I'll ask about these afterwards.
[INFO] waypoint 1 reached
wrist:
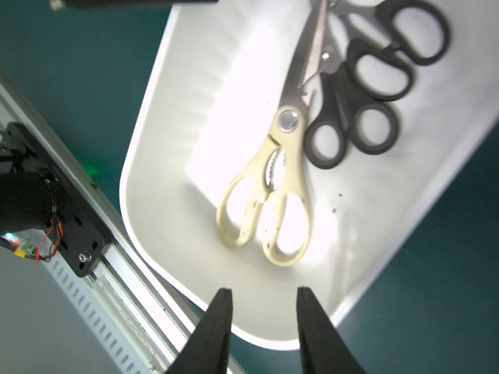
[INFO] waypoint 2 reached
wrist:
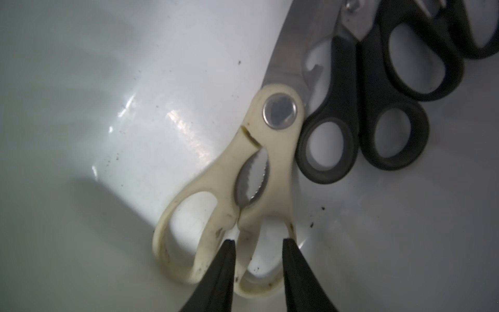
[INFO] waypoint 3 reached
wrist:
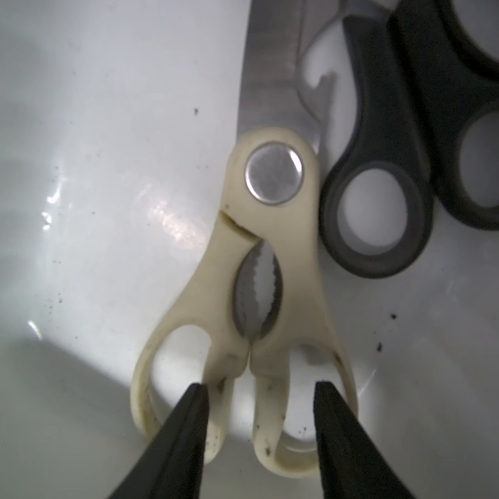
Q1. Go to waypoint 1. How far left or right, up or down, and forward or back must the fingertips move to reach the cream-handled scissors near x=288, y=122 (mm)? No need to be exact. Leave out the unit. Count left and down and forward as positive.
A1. [-23, -54, 114]

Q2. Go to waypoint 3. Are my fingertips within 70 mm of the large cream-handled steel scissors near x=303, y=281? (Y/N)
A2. Y

